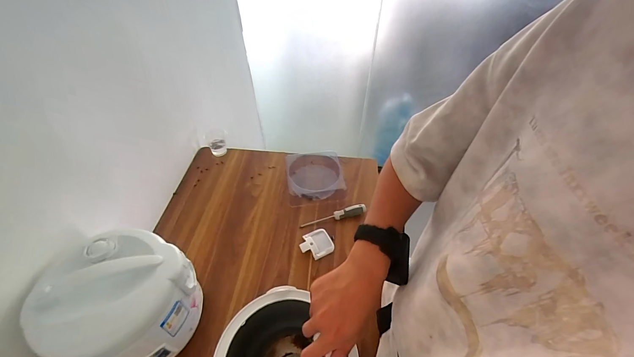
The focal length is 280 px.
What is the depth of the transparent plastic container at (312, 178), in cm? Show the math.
Opposite edges: (286, 175), (343, 175)
True size across the view ≈ 17.3 cm
Size in the image = 343 − 286 = 57 px
Depth = focal length × true size / size in the image = 280 × 17.3 / 57 = 85.0 cm
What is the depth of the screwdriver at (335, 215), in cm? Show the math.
Opposite edges: (300, 225), (366, 208)
True size across the view ≈ 18.6 cm
Size in the image = √((366 − 300)² + (225 − 208)²) = 68 px
Depth = focal length × true size / size in the image = 280 × 18.6 / 68 = 76.6 cm
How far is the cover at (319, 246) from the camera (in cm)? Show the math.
Opposite edges: (301, 252), (331, 237)
True size across the view ≈ 8.3 cm
Size in the image = √((331 − 301)² + (252 − 237)²) = 34 px
Depth = focal length × true size / size in the image = 280 × 8.3 / 34 = 68.4 cm
